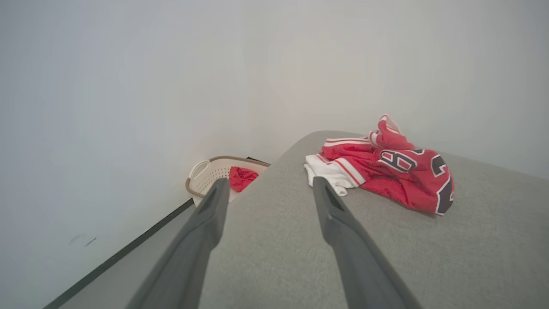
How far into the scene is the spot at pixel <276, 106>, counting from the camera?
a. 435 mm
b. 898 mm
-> b.
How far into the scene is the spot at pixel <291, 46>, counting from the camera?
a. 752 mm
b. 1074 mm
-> a.
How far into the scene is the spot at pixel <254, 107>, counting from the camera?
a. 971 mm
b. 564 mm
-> a.
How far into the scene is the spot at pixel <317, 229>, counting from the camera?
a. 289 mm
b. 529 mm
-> a.
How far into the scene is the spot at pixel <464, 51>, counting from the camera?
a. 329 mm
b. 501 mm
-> b.
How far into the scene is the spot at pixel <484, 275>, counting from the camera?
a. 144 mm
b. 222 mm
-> b.
